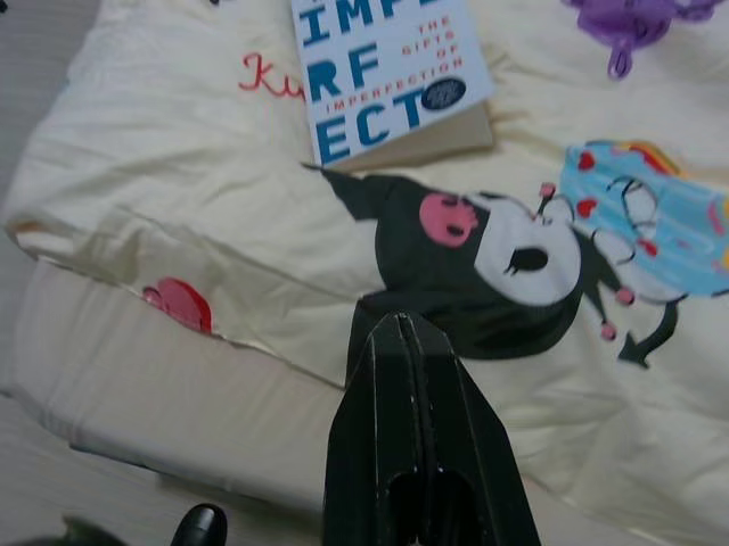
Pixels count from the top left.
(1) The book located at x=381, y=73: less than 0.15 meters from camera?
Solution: No
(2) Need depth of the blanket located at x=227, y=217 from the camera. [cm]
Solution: Approximately 30.0 centimeters
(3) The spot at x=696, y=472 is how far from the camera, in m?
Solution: Approximately 0.261 meters
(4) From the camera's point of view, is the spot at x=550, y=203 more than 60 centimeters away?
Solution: No
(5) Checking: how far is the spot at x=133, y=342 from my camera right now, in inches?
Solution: Approximately 14.0 inches
